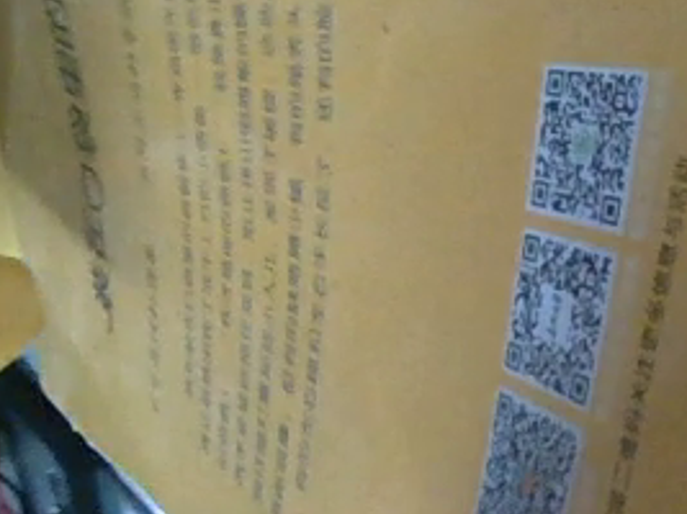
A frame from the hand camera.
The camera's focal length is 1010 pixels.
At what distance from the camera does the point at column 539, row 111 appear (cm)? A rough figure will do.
10 centimeters
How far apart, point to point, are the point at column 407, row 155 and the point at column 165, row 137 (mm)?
63 millimeters
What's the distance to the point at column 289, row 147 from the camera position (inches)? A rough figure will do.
6 inches
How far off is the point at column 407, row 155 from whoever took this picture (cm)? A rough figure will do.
12 centimeters
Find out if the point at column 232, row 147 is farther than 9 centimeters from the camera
yes
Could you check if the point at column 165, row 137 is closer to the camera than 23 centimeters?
yes
